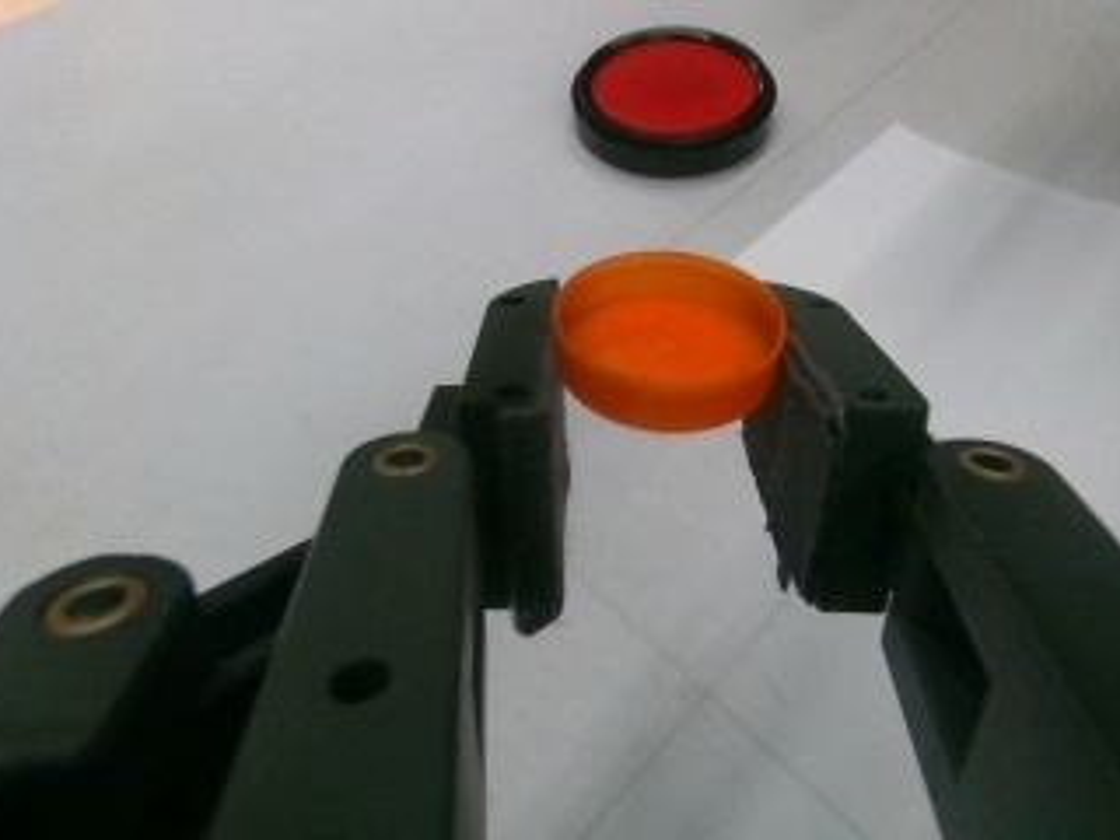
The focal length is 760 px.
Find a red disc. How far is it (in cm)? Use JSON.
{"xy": [673, 85], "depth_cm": 25.8}
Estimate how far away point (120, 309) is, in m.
0.22
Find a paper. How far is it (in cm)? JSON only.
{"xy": [1097, 344], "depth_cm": 20.5}
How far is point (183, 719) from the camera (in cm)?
5.6
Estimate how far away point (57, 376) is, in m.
0.21
